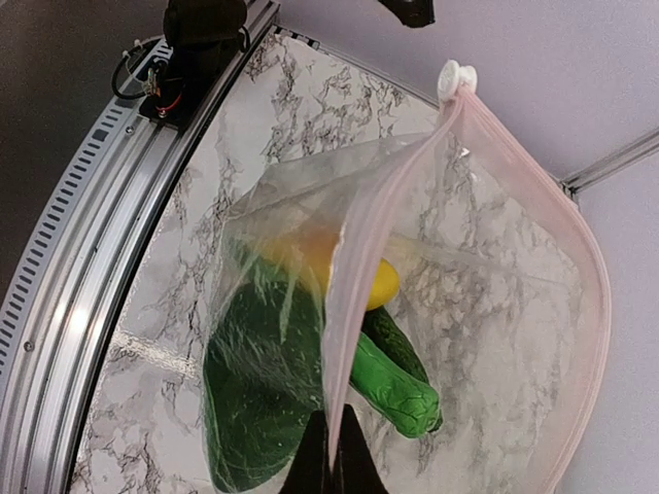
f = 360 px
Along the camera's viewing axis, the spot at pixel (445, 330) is 17.1 inches out.
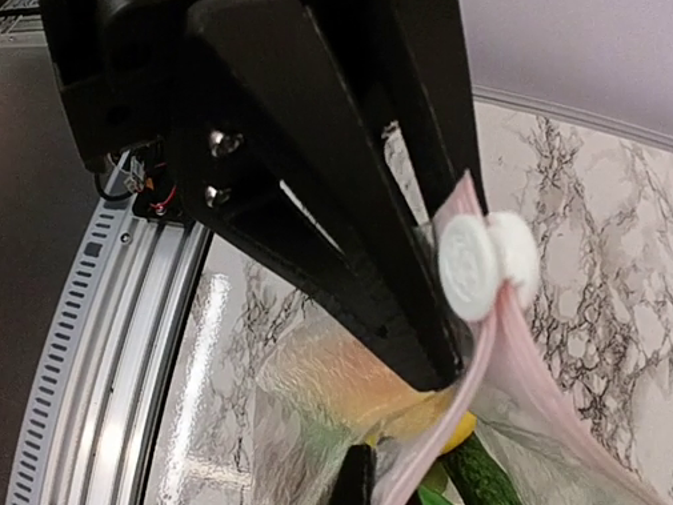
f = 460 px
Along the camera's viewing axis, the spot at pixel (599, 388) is 14.9 inches out.
